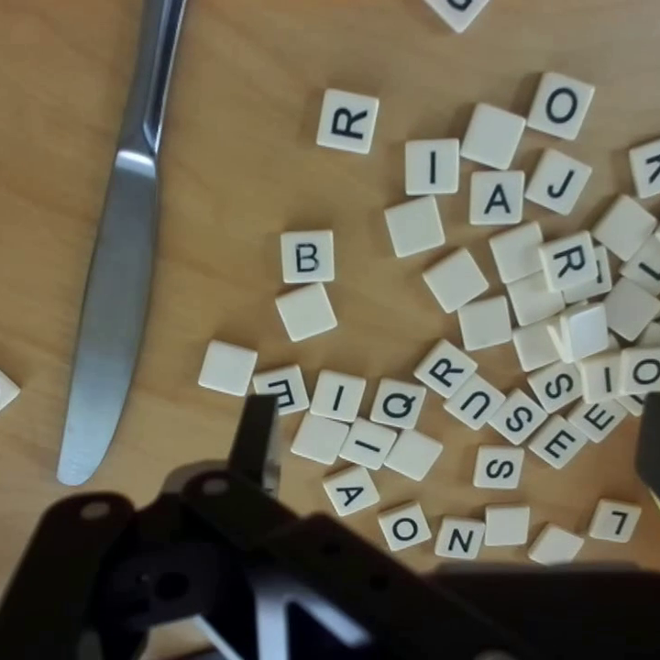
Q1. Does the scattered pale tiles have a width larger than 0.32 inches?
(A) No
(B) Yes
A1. (B) Yes

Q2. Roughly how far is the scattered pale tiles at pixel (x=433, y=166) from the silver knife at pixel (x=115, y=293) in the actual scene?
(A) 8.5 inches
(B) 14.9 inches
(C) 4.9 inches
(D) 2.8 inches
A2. (C) 4.9 inches

